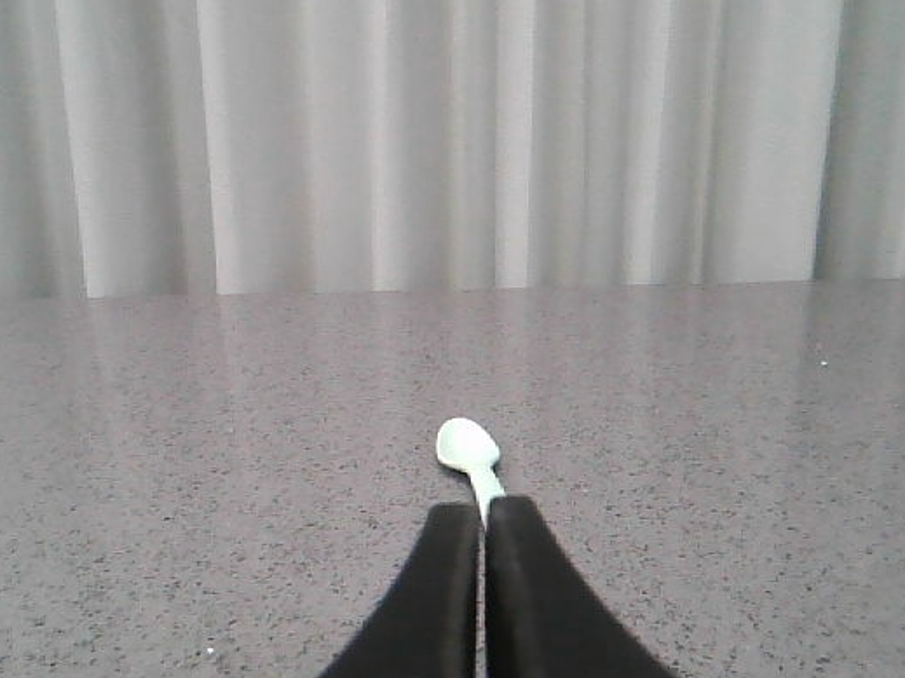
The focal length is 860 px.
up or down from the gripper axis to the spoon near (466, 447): down
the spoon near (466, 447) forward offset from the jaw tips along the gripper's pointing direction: 290 mm
